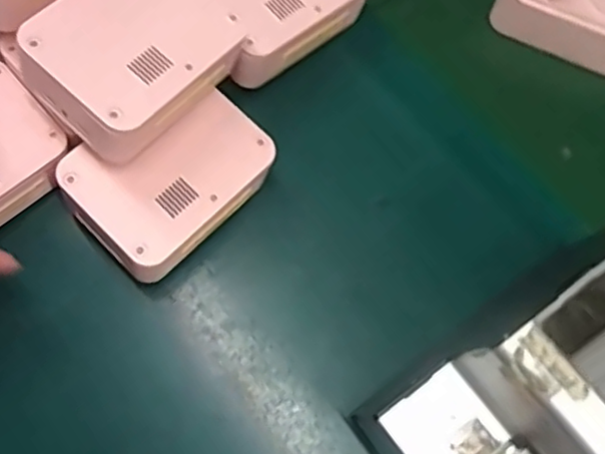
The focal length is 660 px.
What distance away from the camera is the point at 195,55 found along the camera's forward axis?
1.329ft

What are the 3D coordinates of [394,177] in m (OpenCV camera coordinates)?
(0.068, -0.038, 0.513)

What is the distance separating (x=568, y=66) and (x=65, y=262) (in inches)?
16.90

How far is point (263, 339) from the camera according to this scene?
463 mm

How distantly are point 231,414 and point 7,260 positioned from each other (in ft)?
0.596

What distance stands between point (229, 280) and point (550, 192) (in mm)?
244

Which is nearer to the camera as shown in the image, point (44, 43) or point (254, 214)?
point (44, 43)

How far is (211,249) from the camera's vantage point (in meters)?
0.470

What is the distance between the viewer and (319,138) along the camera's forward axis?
506 millimetres

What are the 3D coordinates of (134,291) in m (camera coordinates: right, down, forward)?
(-0.120, 0.046, 0.461)

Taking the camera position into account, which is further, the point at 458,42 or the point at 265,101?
the point at 458,42

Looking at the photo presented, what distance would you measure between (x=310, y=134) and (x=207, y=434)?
0.751ft

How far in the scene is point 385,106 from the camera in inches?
20.46

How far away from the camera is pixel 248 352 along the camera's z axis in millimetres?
458

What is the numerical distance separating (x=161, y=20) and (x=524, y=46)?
31.0cm

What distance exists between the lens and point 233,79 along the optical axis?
1.569 ft

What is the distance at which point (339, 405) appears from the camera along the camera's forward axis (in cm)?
45.8

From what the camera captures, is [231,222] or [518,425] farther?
[231,222]

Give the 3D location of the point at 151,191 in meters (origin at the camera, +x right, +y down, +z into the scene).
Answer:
(-0.099, -0.023, 0.422)

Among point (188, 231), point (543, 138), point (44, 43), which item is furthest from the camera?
point (543, 138)

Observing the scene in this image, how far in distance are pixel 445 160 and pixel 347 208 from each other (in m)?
0.084

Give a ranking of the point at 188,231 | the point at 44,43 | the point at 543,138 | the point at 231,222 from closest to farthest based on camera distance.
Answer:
the point at 44,43, the point at 188,231, the point at 231,222, the point at 543,138

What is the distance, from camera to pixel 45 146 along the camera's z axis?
433 millimetres
